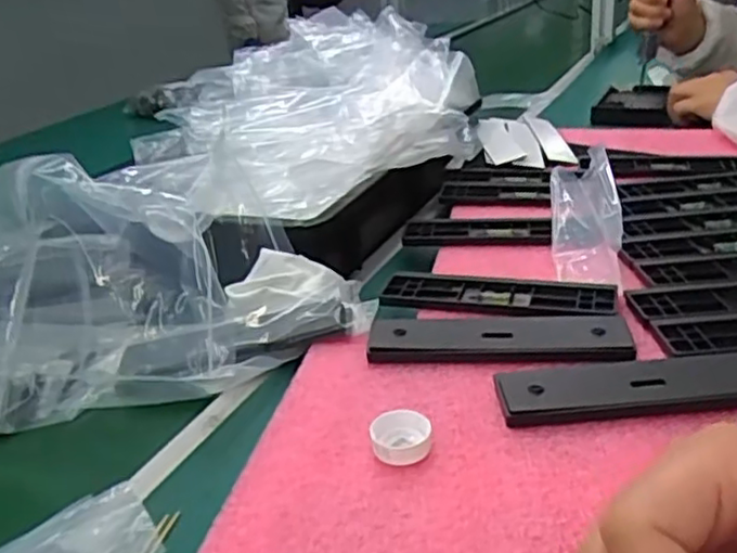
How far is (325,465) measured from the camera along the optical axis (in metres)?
0.370

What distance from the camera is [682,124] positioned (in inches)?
35.24

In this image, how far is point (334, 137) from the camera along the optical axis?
69.9 centimetres

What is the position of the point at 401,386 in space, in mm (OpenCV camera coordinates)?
(19, 65, 428)

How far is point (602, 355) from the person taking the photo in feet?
1.410

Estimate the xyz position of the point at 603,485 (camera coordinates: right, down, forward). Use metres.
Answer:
(0.110, 0.098, 0.341)

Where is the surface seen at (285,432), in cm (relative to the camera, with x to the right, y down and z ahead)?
(-4.5, 8.4, 39.3)

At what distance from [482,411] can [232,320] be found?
0.639 ft

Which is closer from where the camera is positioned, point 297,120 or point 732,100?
point 297,120

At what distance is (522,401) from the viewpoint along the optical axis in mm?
386

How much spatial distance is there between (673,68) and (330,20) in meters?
0.493

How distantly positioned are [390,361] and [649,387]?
0.490 ft

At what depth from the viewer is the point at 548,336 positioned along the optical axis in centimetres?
44.7

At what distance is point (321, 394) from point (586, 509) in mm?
164

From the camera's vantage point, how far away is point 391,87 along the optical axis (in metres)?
0.801

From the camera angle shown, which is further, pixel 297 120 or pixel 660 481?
pixel 297 120

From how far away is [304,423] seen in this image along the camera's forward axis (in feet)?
1.312

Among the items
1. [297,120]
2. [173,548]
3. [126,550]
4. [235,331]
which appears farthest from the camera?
[297,120]

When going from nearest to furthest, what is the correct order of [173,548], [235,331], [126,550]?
[126,550] → [173,548] → [235,331]

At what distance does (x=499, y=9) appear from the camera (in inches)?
82.17

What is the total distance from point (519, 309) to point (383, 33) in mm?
508

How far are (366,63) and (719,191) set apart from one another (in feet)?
1.331

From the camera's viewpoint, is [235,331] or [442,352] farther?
[235,331]
